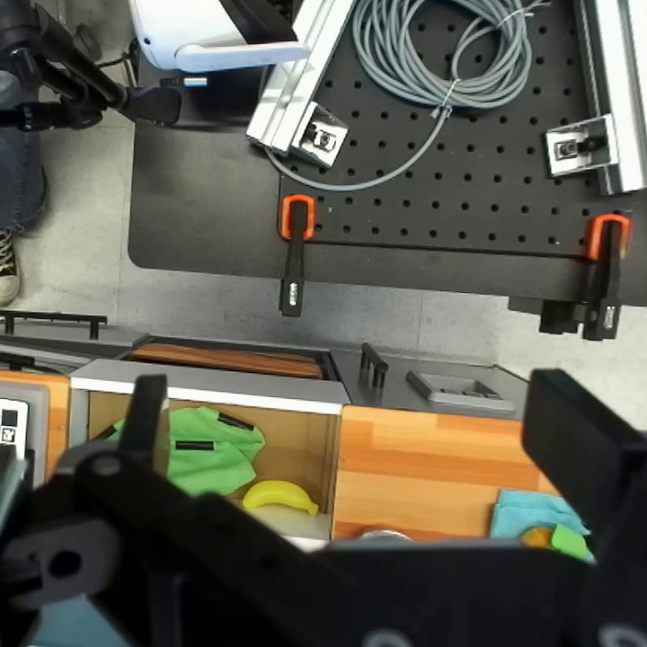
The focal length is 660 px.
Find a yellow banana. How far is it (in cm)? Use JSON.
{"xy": [279, 492], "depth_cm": 84.8}
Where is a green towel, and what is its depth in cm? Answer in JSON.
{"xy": [216, 441], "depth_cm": 85.4}
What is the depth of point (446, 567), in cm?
9.2
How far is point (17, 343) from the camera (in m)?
1.08
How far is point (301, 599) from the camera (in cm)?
7.5
